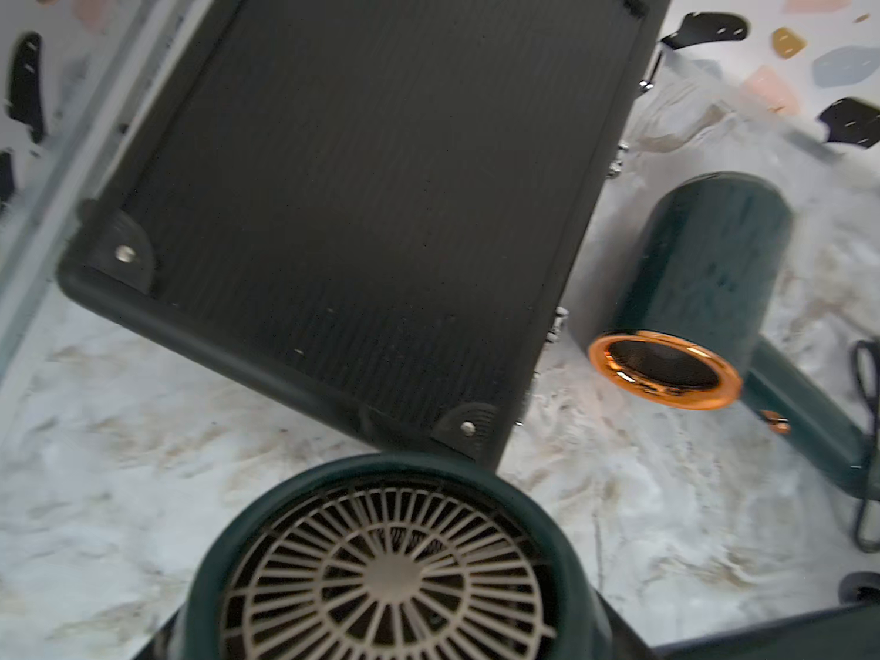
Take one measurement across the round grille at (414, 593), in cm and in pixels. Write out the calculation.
True span ≈ 5.6 cm
Edge pixels: (225, 593), (546, 593)
Apparent span = 546 − 225 = 321 px
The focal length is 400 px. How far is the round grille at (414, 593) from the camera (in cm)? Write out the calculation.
Depth = focal length × true span ÷ apparent span = 400 × 5.6 ÷ 321 = 7.0 cm
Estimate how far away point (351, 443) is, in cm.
22.9
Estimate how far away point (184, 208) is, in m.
0.164
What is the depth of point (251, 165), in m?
0.170
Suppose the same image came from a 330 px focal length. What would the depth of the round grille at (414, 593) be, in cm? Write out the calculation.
Depth = focal length × true span ÷ apparent span = 330 × 5.6 ÷ 321 = 5.8 cm
